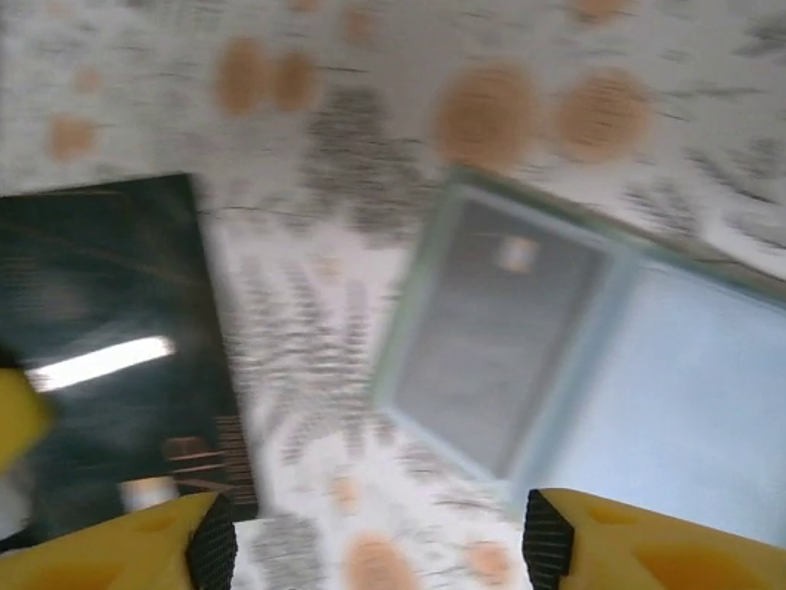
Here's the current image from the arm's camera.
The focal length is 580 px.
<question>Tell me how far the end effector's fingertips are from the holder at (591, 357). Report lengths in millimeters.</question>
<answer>109</answer>
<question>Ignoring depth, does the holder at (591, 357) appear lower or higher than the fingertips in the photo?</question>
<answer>higher</answer>
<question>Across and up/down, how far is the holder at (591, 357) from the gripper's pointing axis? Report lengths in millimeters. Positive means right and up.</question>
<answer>(67, -21)</answer>
